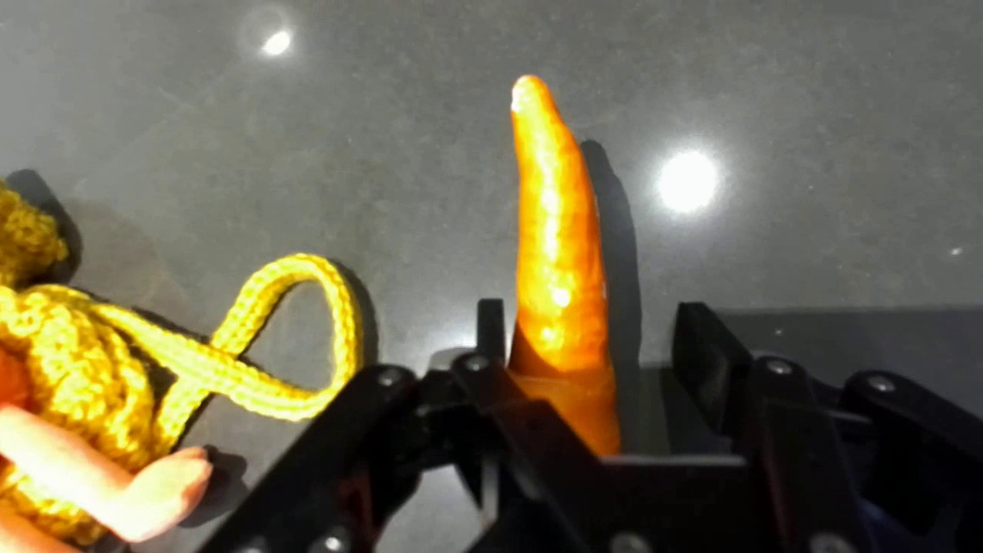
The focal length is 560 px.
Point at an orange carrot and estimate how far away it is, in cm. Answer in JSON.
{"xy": [556, 231], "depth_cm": 15.9}
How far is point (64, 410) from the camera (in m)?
0.199
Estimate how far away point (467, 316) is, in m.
0.213
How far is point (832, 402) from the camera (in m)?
0.121
